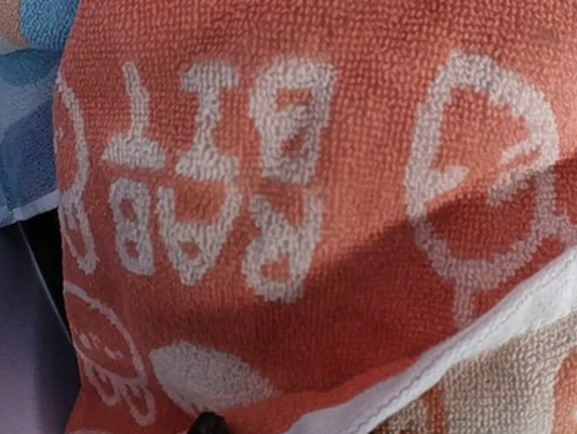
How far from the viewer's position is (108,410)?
155 millimetres

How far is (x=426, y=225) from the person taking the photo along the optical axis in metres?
0.083

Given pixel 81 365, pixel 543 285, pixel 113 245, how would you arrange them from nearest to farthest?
1. pixel 543 285
2. pixel 113 245
3. pixel 81 365

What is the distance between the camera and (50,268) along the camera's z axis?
19.9 centimetres

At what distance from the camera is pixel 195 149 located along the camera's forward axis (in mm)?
82

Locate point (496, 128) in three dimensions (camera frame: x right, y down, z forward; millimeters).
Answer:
(38, -16, 70)

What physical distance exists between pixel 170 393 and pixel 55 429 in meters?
0.089

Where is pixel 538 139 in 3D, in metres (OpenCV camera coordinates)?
(0.048, -0.014, 0.072)

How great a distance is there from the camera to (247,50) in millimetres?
73

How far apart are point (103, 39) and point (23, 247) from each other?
163 mm

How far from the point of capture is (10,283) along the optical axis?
0.173m

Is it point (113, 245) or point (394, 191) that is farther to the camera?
point (113, 245)

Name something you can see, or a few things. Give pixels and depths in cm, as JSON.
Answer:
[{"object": "orange towel", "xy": [355, 149], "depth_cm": 7.7}]

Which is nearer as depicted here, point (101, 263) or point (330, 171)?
point (330, 171)

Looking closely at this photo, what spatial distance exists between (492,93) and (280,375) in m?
0.077

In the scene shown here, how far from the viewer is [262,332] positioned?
0.312 ft

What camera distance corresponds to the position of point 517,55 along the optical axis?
63mm

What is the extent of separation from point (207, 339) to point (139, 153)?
4.8 cm
